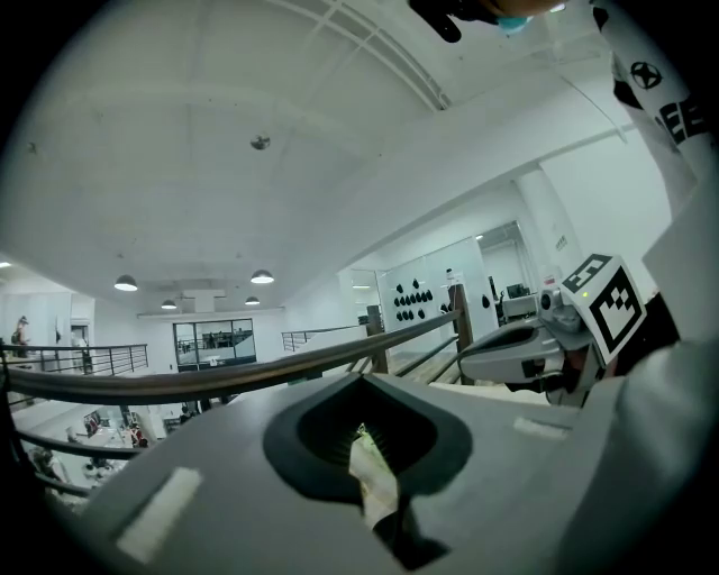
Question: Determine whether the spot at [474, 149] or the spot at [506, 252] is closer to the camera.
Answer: The spot at [474, 149].

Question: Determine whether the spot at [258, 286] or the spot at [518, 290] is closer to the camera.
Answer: The spot at [518, 290].

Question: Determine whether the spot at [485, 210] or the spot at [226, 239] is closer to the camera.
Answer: The spot at [485, 210].

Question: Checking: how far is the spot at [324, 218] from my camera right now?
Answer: ~3.39 m.

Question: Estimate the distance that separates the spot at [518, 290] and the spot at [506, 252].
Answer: ~1.17 m.

